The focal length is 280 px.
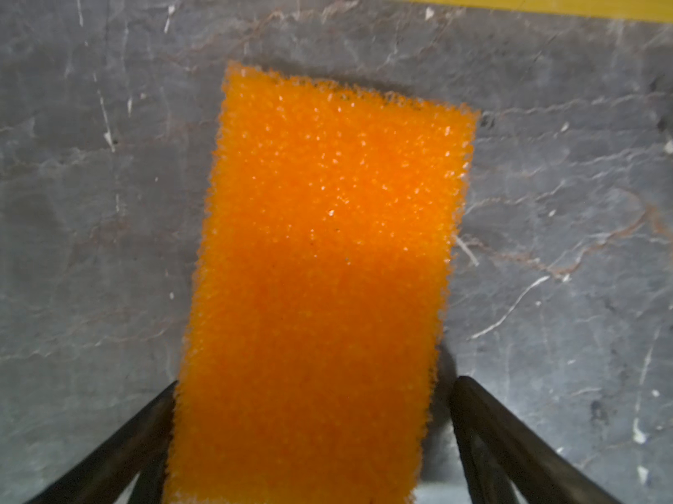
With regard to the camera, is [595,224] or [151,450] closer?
[151,450]

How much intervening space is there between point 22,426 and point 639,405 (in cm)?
21.4

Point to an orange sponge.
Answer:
(319, 262)

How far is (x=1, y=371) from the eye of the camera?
93 mm

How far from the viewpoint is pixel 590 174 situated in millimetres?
101

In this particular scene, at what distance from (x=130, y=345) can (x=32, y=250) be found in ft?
0.15

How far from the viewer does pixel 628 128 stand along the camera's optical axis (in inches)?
3.98

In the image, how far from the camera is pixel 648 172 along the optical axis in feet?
0.34

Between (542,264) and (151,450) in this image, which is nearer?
(151,450)

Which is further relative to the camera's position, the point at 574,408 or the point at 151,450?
the point at 574,408

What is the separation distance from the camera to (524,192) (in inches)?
3.94

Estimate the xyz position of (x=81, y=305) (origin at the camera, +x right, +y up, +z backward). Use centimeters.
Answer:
(-8.8, -1.7, -9.3)

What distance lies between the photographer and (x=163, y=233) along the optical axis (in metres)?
0.09

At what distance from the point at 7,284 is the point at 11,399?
38 mm

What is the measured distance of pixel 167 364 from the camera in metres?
0.10

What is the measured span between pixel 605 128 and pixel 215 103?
0.13 metres

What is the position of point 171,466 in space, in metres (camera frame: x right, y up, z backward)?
(-0.050, -0.061, -0.085)

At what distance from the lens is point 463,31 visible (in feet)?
0.32
